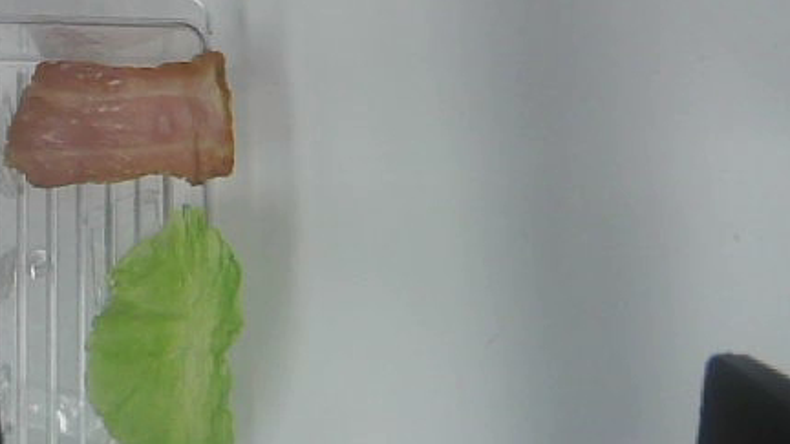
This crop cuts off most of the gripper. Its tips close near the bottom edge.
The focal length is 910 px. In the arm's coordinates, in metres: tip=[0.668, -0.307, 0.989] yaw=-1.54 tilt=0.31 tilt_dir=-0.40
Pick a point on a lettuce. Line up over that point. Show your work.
Lettuce: at (165, 329)
Going straight down, the gripper lands at: (239, 223)
Offset right in the picture: about -0.028 m
Offset up in the picture: about -0.036 m
Picture right, in the arm's axes = (cos(yaw), sin(yaw)) = (cos(-1.54), sin(-1.54)) = (0.031, -1.000)
Picture up, in the arm's axes = (-sin(yaw), cos(yaw)) = (1.000, 0.031)
Move = offset right * picture right + offset up * picture up = -0.028 * (0.031, -1.000) + (-0.036) * (1.000, 0.031) = (-0.037, 0.027) m
Goal = tip + move = (0.668, -0.307) + (-0.037, 0.027) = (0.631, -0.280) m
Length of the move = sqrt((-0.037)^2 + 0.027^2) = 0.046 m
Lined up before the move (within 0.02 m)? 0.046 >= 0.02, so no
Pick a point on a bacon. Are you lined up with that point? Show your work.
Bacon: at (92, 123)
Going straight down, the gripper lands at: (239, 223)
Offset right in the picture: about -0.056 m
Offset up in the picture: about 0.040 m
Picture right, in the arm's axes = (cos(yaw), sin(yaw)) = (cos(-1.54), sin(-1.54)) = (0.031, -1.000)
Picture up, in the arm's axes = (-sin(yaw), cos(yaw)) = (1.000, 0.031)
Move = offset right * picture right + offset up * picture up = -0.056 * (0.031, -1.000) + 0.040 * (1.000, 0.031) = (0.038, 0.057) m
Goal = tip + move = (0.668, -0.307) + (0.038, 0.057) = (0.706, -0.250) m
Length of the move = sqrt(0.038^2 + 0.057^2) = 0.069 m
Lined up (within 0.02 m)? 0.069 >= 0.02, so no
